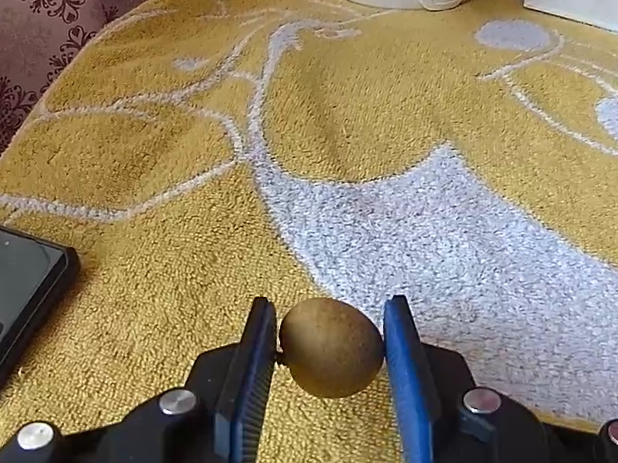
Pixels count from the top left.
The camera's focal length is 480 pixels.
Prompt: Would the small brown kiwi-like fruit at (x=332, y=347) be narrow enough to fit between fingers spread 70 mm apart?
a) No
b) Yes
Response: b

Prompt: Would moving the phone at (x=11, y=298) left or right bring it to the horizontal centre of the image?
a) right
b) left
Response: a

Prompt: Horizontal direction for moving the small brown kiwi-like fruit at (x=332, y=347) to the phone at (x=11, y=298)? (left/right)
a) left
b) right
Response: a

